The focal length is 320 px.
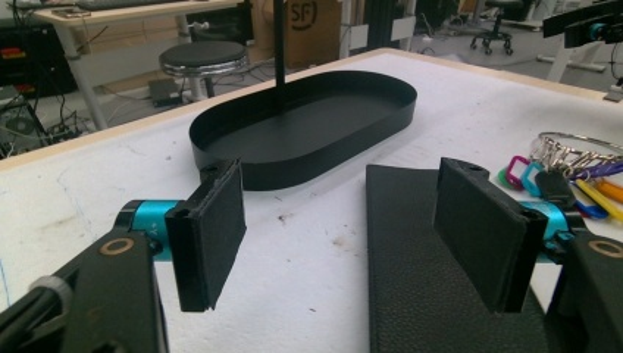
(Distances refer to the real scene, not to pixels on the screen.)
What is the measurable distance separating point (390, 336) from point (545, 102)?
45.2cm

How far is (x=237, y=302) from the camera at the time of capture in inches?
7.78

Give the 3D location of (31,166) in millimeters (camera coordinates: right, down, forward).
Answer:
(-288, -10, 325)

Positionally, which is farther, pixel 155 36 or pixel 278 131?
pixel 155 36

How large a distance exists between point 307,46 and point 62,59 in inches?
67.68

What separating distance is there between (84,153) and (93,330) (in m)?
0.371

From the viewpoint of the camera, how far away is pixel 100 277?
0.192ft

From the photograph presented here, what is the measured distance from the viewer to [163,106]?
6.709 feet

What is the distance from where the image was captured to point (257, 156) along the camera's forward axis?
1.100 ft

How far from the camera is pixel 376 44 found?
142.9 cm

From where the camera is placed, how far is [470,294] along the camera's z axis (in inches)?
7.53

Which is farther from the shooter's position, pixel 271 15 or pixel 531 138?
pixel 271 15

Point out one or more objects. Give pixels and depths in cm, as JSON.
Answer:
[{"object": "wallet", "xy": [432, 265], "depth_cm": 20.9}]

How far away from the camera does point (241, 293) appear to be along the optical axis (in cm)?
20.3

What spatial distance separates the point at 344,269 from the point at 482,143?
0.797ft

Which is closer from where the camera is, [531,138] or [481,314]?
[481,314]

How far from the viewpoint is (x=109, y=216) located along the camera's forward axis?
0.859 feet

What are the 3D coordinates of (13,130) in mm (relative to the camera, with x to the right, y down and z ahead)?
(-1178, -183, 1252)
